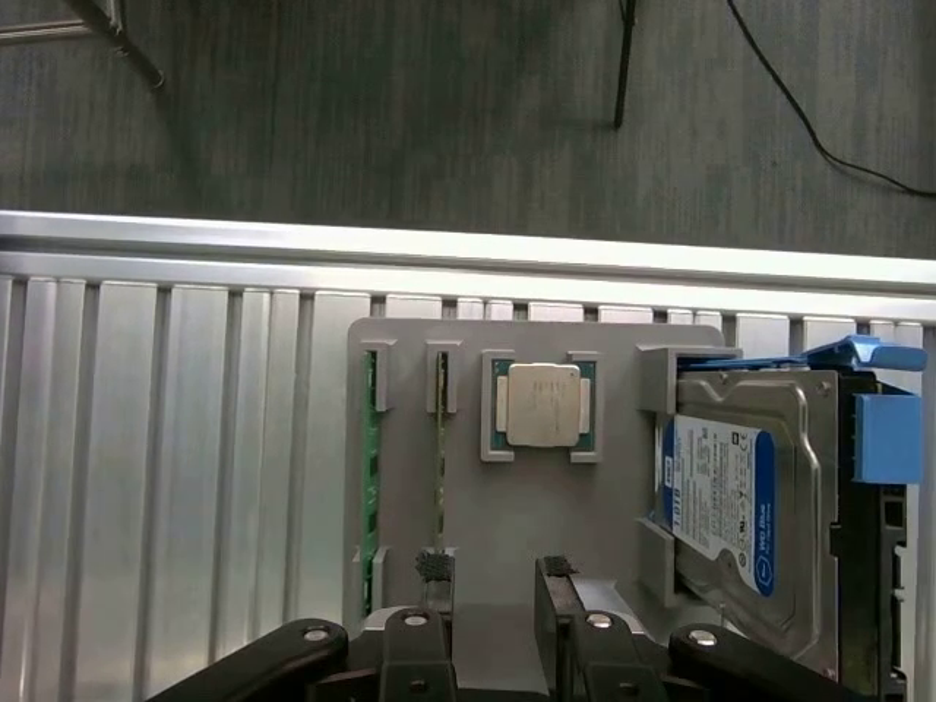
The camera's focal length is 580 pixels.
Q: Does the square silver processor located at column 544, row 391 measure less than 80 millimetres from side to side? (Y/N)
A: Y
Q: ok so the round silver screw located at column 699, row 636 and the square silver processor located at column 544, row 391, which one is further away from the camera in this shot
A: The square silver processor
